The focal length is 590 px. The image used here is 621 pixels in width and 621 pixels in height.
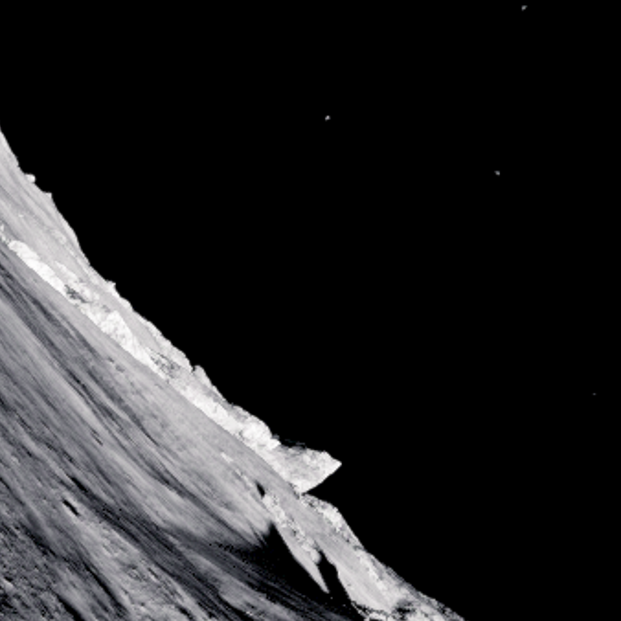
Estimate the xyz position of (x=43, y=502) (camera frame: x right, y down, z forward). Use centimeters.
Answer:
(-413, 296, 843)

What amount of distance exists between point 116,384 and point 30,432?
18.9 metres

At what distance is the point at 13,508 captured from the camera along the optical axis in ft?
23.3

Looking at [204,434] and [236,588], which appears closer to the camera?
[236,588]

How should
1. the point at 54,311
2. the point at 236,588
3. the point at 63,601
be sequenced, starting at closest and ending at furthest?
1. the point at 63,601
2. the point at 236,588
3. the point at 54,311

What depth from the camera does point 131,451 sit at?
2042 centimetres

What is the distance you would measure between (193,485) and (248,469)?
46.9 ft

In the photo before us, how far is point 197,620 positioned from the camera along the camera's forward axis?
10338 mm

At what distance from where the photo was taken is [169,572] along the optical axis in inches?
441

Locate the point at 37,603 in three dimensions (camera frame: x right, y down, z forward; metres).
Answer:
(-2.92, 3.13, 5.76)

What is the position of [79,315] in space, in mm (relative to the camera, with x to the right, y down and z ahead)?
(-14374, 348, 35003)

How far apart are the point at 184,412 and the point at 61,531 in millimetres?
30399

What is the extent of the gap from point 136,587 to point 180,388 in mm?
34684

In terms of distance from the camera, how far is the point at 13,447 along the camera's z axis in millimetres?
8999

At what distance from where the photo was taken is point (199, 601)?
11.1 metres

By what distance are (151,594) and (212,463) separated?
81.3 ft

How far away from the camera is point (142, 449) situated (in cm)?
2282

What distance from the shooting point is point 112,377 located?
29344 millimetres

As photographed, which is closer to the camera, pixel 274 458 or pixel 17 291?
pixel 17 291

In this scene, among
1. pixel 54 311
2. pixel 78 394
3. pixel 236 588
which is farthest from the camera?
pixel 54 311

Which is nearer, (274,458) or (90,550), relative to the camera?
(90,550)

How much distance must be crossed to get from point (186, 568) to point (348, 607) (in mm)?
14329

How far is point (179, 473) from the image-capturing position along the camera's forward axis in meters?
26.2
